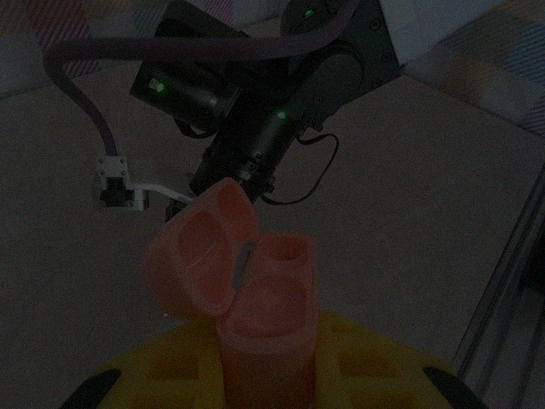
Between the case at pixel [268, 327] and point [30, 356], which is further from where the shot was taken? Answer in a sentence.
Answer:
When point [30, 356] and the case at pixel [268, 327] are compared by camera distance, the farther is point [30, 356].
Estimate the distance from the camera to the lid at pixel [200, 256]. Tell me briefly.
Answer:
The depth of the lid at pixel [200, 256] is 77 mm.
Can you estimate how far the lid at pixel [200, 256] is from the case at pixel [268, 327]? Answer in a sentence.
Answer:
From the case at pixel [268, 327] to the lid at pixel [200, 256] it is 22 mm.
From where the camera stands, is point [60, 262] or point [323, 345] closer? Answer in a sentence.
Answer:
Comparing point [60, 262] with point [323, 345], the nearer to the camera is point [323, 345].
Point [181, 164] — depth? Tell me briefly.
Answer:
The scene depth at point [181, 164] is 474 mm.
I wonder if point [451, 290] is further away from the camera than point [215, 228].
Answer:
yes
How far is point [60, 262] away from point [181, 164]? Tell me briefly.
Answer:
The Euclidean distance from point [60, 262] to point [181, 164] measures 197 mm.
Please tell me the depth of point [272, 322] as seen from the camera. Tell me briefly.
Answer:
The camera is separated from point [272, 322] by 72 mm.
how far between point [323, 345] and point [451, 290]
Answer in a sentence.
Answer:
The vector from point [323, 345] to point [451, 290] has a length of 381 mm.
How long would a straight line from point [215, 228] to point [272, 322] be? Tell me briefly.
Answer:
The distance of point [215, 228] from point [272, 322] is about 27 mm.
